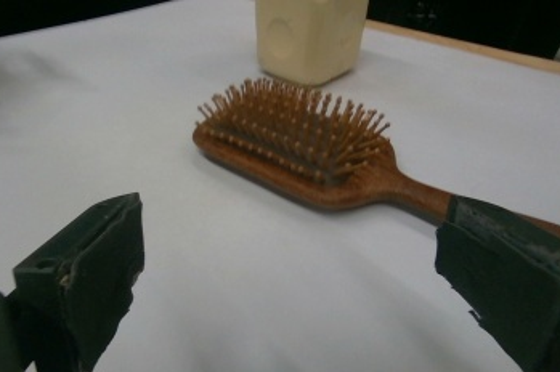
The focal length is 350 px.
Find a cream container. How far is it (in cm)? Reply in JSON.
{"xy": [310, 29], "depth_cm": 28.5}
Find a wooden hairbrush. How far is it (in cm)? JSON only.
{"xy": [300, 140], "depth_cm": 20.7}
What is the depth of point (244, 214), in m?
0.203
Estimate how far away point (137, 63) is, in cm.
38.7
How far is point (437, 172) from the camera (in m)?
0.227
